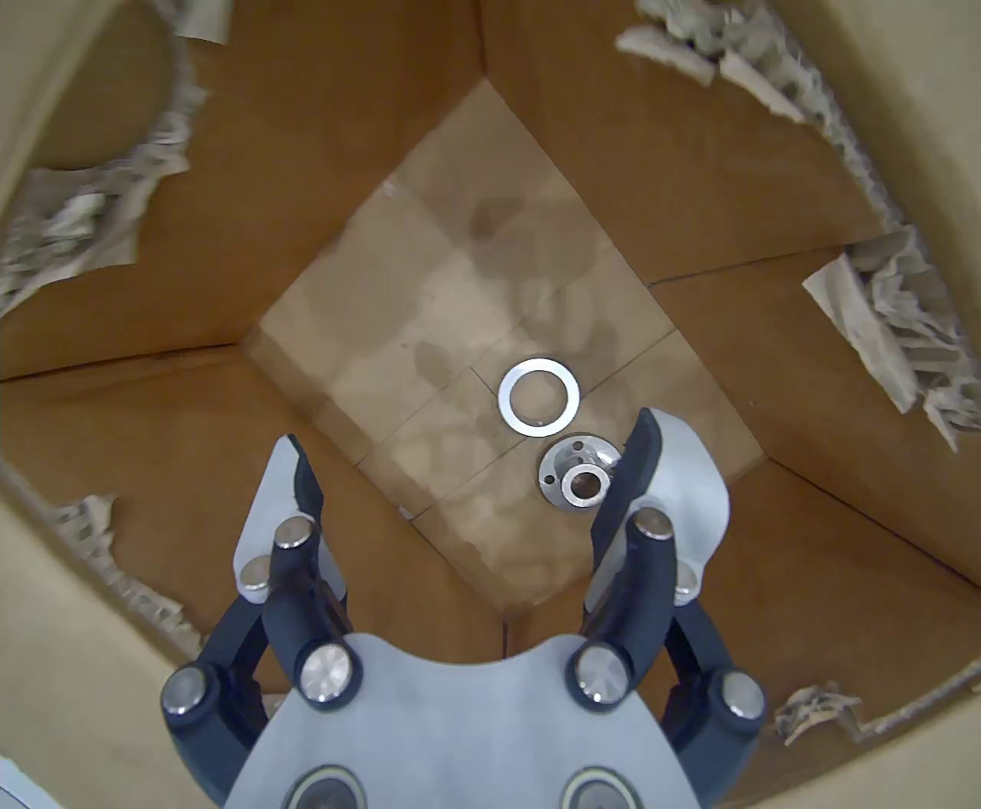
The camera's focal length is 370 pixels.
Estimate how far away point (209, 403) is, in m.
0.204
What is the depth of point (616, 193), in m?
0.180
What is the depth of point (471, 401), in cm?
25.3
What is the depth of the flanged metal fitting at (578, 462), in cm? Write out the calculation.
Actual size ≈ 5.5 cm
Endpoints: (561, 508), (589, 434)
Apparent size = √((589 - 561)² + (508 - 434)²) = 79 px
Distance = focal length × actual size / apparent size = 370 × 5.5 / 79 = 25.8 cm
